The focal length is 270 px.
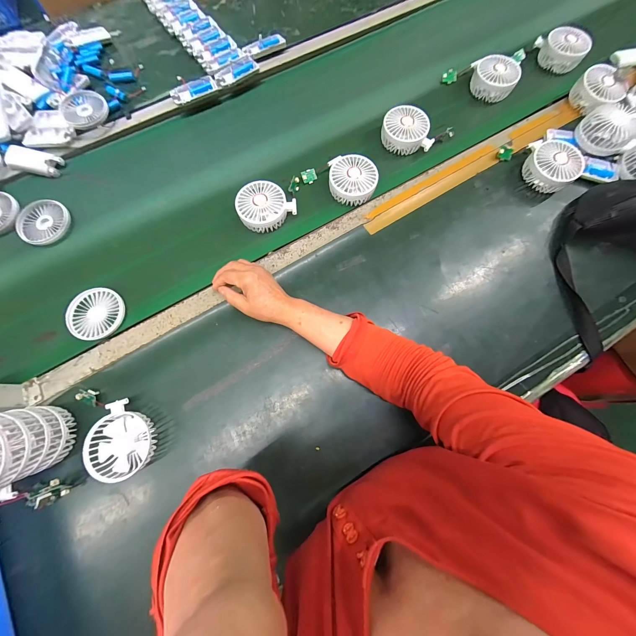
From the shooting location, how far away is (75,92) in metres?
0.541

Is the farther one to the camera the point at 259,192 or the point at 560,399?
the point at 560,399

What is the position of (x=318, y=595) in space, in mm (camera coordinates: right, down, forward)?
(0, 232, 225)

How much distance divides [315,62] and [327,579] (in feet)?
2.810

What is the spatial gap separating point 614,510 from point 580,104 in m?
0.701

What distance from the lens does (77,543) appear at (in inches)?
14.91

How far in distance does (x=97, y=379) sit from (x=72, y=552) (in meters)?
0.236

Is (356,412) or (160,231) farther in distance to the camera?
(160,231)

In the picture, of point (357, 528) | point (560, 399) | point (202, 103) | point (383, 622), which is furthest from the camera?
point (560, 399)

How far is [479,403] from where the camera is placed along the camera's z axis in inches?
10.88

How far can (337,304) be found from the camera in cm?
46.9

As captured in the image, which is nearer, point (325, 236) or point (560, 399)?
point (325, 236)

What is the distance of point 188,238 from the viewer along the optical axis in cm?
51.0

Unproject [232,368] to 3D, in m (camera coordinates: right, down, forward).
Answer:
(-0.137, 0.081, 0.434)

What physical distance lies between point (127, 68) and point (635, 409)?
2.246 metres

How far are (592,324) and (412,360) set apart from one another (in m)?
0.324

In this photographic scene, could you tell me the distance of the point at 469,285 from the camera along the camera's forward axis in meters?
0.468

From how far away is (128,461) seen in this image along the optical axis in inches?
15.28

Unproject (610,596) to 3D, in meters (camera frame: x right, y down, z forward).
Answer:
(0.154, 0.146, 0.141)

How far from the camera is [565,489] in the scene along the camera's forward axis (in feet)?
0.585

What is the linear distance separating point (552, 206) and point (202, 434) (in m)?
0.724

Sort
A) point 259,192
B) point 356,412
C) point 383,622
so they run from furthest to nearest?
point 259,192 → point 356,412 → point 383,622

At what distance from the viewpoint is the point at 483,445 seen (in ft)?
0.786
